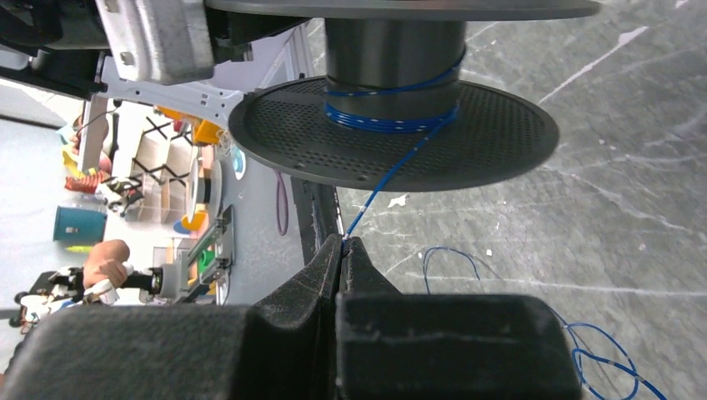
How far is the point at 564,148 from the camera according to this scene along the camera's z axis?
13.22 inches

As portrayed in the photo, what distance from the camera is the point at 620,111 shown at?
30.4 cm

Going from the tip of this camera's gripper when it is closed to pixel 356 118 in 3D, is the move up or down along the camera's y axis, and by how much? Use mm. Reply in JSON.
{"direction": "up", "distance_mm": 64}

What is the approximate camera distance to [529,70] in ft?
1.228

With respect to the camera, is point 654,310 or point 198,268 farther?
point 198,268

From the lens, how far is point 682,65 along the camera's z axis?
27.7 centimetres

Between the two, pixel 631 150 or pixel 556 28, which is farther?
pixel 556 28

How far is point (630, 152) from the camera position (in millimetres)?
295

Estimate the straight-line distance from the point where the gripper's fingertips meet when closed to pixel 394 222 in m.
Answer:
0.350

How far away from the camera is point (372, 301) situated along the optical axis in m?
0.034

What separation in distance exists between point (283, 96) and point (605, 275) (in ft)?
0.959

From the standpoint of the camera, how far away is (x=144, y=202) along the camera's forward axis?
2638 millimetres

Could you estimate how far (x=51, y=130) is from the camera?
2.848 meters

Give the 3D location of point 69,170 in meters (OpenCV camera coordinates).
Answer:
(-2.247, -0.216, 2.768)

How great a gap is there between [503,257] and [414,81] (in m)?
0.243

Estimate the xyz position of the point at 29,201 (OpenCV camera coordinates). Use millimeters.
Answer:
(-2343, 21, 2537)

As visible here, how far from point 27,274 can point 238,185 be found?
2.359m

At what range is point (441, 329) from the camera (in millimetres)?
32

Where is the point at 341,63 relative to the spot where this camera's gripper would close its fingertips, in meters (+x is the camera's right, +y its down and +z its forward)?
(-0.005, -0.093, 0.050)

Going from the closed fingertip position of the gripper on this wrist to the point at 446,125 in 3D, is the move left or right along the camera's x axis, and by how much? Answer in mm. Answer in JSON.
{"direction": "right", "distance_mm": 56}

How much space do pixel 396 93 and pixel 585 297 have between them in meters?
0.248

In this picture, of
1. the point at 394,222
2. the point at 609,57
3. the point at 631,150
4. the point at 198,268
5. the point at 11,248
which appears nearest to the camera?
the point at 631,150

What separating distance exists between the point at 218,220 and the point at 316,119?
0.870 m

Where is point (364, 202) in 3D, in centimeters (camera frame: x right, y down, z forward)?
(0.7, 0.6, 55.2)

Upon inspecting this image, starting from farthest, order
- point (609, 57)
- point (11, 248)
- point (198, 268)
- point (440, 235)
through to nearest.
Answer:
point (11, 248) > point (198, 268) > point (440, 235) > point (609, 57)

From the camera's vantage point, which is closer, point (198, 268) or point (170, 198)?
point (198, 268)

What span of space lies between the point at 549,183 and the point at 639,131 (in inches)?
3.19
